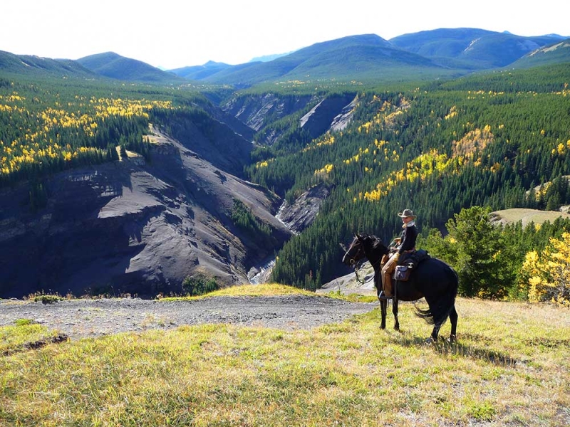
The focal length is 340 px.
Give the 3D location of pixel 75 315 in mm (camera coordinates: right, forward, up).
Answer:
(-12209, 19625, -5969)

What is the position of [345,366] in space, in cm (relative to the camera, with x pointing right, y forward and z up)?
(206, 1135, -516)

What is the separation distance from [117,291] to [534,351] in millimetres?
70041

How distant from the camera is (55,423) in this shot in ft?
26.7

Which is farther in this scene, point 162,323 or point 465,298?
point 465,298

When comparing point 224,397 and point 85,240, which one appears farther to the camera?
point 85,240

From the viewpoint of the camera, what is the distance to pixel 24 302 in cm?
2458

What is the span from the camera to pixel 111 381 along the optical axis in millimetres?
9844

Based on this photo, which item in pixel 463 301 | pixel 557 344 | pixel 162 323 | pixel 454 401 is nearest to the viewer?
pixel 454 401

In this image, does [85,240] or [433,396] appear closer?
[433,396]

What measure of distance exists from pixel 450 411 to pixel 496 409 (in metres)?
1.19

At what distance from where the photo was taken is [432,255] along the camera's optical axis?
37312 millimetres

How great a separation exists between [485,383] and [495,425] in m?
2.38

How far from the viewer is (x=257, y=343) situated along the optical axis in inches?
553

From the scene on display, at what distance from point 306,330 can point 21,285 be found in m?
79.9

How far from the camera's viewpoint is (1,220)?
257 feet

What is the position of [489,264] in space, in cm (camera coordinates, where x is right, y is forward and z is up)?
(1958, 3225, -489)

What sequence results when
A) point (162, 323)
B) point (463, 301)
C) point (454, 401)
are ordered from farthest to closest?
point (463, 301)
point (162, 323)
point (454, 401)

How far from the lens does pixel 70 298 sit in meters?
27.4

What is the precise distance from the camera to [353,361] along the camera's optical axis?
471 inches

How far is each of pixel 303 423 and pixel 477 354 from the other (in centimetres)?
761

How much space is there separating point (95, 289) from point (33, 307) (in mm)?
51551

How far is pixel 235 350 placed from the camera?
13.3 metres
